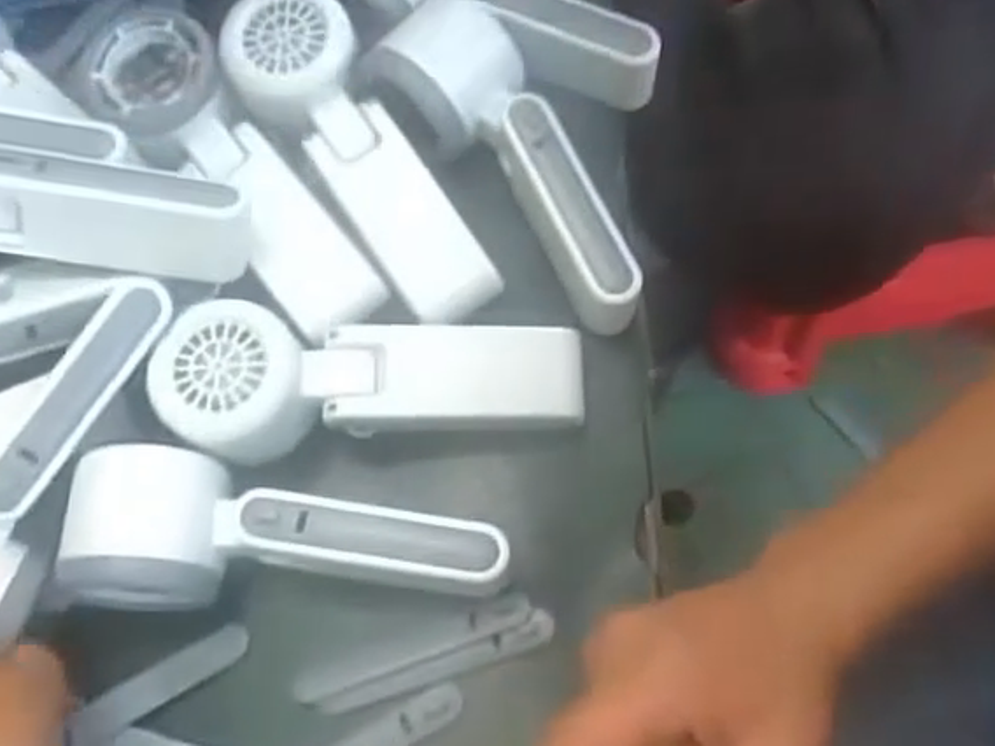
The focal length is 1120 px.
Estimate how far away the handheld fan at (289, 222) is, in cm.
47.6
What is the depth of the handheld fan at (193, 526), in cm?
42.9
